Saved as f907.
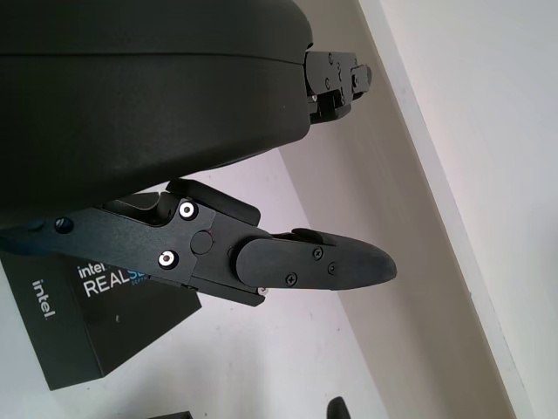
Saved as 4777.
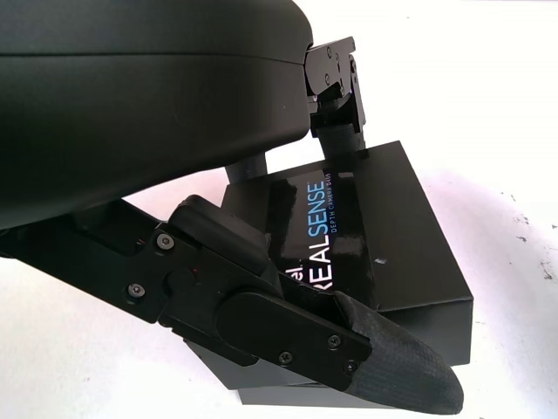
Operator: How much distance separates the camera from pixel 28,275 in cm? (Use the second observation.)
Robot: 22 cm
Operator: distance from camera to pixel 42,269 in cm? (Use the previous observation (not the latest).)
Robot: 19 cm
